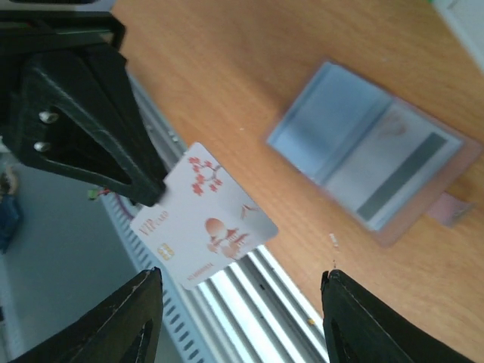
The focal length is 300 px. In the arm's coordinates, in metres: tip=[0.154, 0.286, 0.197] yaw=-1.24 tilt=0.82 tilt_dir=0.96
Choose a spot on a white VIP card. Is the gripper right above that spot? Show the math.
White VIP card: at (206, 223)
Going straight down, the gripper lands at: (362, 253)
Error right in the image: about -0.040 m
Error up in the image: about 0.021 m
Image right, in the arm's axes = (cos(yaw), sin(yaw)) = (cos(-1.24), sin(-1.24)) = (0.325, -0.946)
Image up, in the arm's axes = (-sin(yaw), cos(yaw)) = (0.946, 0.325)
Move = error right * image right + error up * image up = -0.040 * (0.325, -0.946) + 0.021 * (0.946, 0.325) = (0.007, 0.045) m
Target = tip + move = (0.154, 0.286) + (0.007, 0.045) = (0.161, 0.331) m
Distance to move = sqrt(0.007^2 + 0.045^2) = 0.046 m
Lined up (within 0.02 m)? 0.046 >= 0.02, so no
